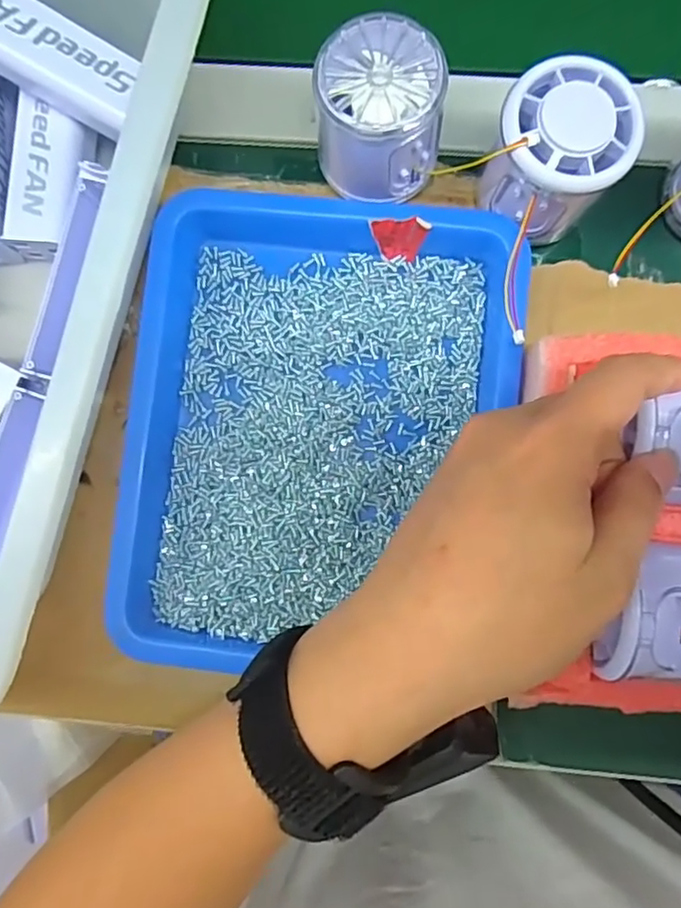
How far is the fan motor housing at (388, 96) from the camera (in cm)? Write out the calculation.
Edge pixels: (379, 12), (379, 202)
Physical size ≈ 8.6 cm
Size in the image = 202 - 12 = 190 px
Focal length ≈ 600 px
Depth = focal length · physical size / size in the image = 600 · 8.6 / 190 = 27.2 cm
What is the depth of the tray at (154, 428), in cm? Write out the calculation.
Edge pixels: (238, 191), (238, 672)
Physical size ≈ 22.2 cm
Size in the image = 672 - 191 = 481 px
Depth = focal length · physical size / size in the image = 600 · 22.2 / 481 = 27.7 cm
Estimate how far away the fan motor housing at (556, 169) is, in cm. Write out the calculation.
Edge pixels: (616, 69), (507, 217)
Physical size ≈ 8.1 cm
Size in the image = √((616 - 507)² + (217 - 69)²) = 184 px
Depth = focal length · physical size / size in the image = 600 · 8.1 / 184 = 26.4 cm
